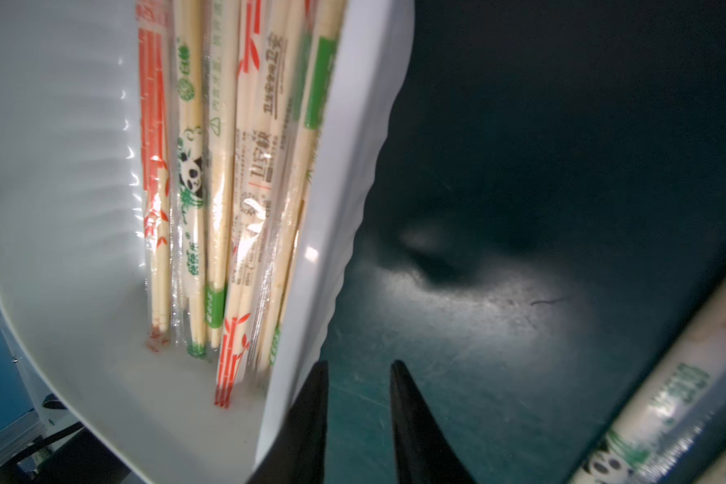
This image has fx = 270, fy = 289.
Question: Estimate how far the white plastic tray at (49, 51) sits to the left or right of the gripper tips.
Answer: 133 mm left

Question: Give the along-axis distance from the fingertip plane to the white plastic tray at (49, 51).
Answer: 75 mm

